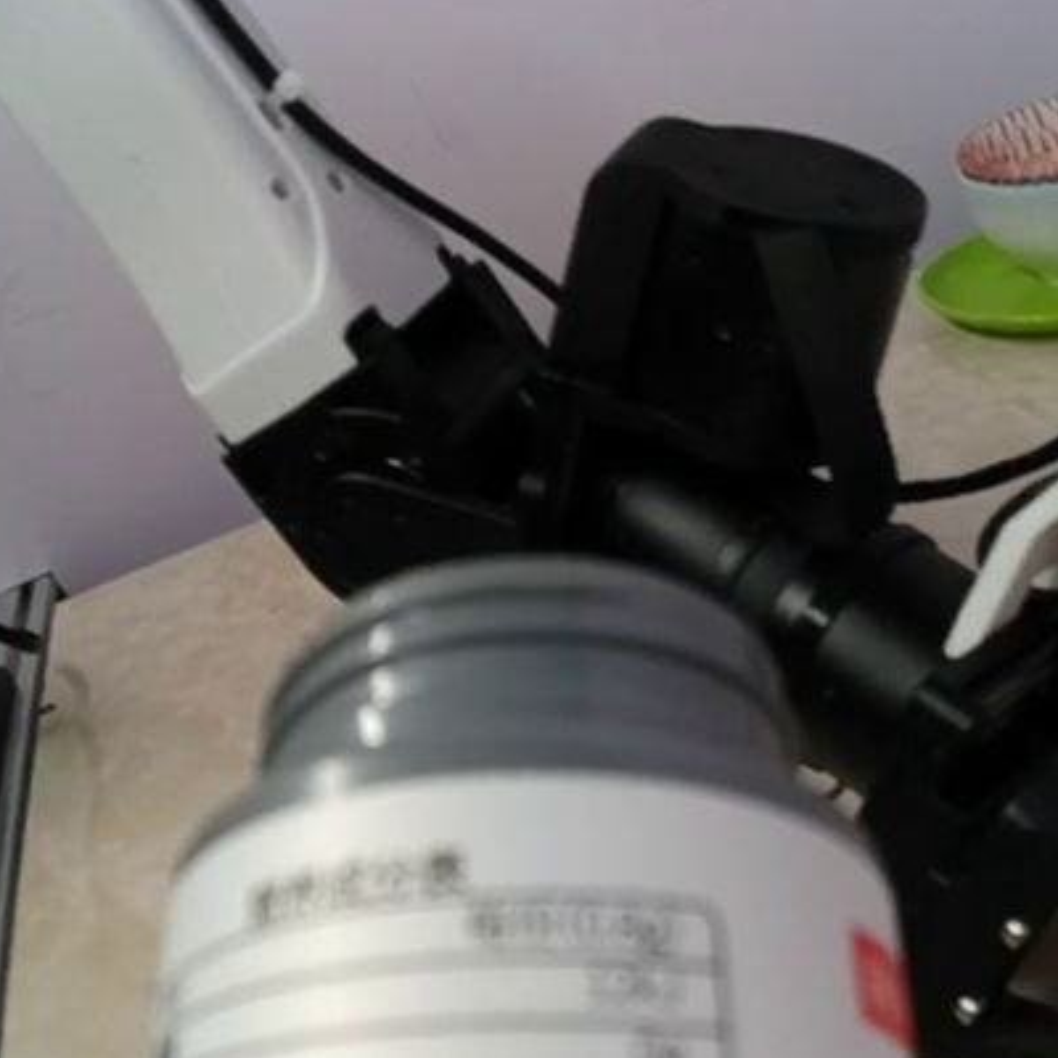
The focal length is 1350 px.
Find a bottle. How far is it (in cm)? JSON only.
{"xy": [535, 972], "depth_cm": 6.7}
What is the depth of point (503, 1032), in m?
0.065
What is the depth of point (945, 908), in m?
0.230
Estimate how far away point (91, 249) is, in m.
0.673
